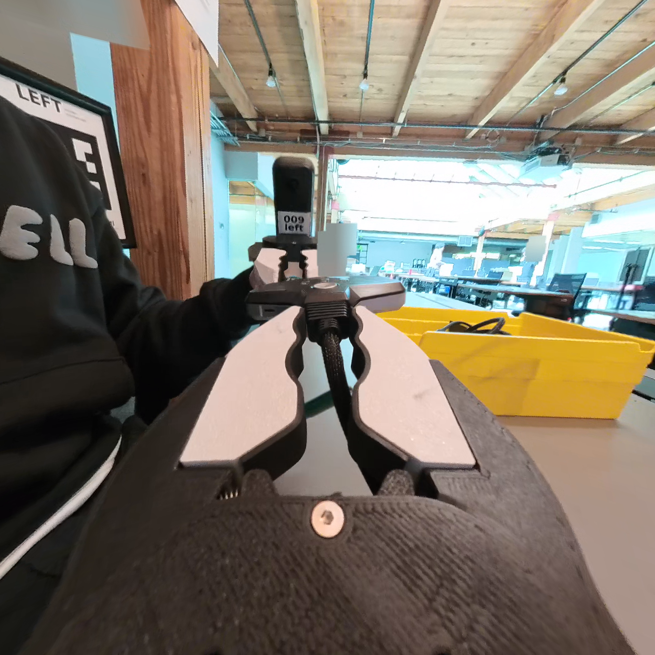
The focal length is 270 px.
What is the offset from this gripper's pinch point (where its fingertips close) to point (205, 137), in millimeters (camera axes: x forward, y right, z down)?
(669, -362, -555)

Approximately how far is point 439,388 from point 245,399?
5.7 cm

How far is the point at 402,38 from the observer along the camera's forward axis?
313.4 cm

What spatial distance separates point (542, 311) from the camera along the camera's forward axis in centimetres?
326.4

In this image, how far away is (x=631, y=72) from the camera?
320.1 centimetres

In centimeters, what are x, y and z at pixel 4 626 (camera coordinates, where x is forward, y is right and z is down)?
(15.9, -18.7, 17.3)

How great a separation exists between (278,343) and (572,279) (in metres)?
4.576

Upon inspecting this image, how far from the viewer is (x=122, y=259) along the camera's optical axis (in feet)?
1.245

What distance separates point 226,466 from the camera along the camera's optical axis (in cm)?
6.2

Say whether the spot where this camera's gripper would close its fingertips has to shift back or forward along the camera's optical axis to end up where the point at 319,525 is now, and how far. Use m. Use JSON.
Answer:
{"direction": "back", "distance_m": 0.094}

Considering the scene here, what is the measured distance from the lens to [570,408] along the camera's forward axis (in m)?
0.333

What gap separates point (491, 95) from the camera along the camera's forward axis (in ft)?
12.986

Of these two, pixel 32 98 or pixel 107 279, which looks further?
pixel 32 98

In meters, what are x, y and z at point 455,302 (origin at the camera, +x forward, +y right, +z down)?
(1.409, 0.655, -0.127)

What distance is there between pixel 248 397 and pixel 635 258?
3427mm

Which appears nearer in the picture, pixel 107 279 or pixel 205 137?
pixel 107 279

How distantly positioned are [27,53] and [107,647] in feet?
11.915

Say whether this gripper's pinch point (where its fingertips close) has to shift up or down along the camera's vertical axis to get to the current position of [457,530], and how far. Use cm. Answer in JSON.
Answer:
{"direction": "down", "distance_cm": 4.4}

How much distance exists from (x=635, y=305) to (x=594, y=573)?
16.050ft

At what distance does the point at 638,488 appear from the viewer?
230 mm

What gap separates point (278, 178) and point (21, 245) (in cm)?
23.8

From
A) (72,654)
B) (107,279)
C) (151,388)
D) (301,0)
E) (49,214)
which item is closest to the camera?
(72,654)

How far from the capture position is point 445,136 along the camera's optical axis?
490.9cm

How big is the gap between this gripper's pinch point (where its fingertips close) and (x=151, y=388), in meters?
0.368

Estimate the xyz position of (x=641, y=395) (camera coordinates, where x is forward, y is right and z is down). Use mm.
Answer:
(440, 503, 110)

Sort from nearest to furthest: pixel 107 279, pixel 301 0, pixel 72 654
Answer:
pixel 72 654, pixel 107 279, pixel 301 0

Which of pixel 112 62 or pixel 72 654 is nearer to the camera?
pixel 72 654
